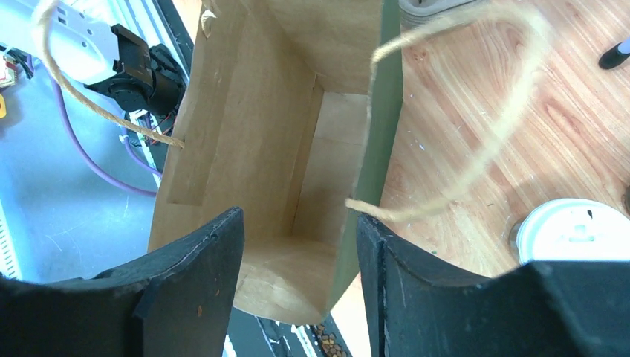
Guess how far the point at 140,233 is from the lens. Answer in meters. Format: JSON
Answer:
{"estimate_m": 0.517}
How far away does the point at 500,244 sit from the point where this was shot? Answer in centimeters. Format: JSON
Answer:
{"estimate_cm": 37.2}
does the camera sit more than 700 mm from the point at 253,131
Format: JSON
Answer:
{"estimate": false}
